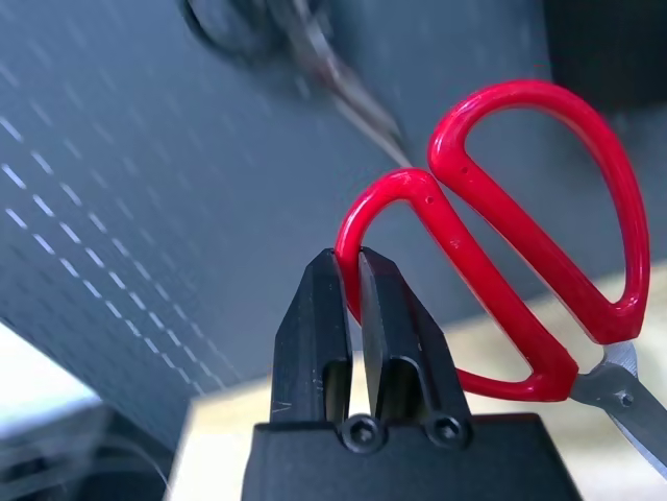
* **the spot at pixel column 560, row 480 depth value:** 2.3 in
* **lens-to-spot at pixel column 290, row 383 distance:** 3.1 in
* **the spot at pixel column 442, row 373 camera depth:** 3.1 in
* **viewer distance to the spot at pixel column 443, row 160:** 4.5 in
* **the spot at pixel column 542, row 248 camera depth:** 4.5 in
* **the spot at pixel column 520, row 224 camera depth:** 4.5 in
* **the spot at pixel column 627, row 383 depth value:** 4.6 in
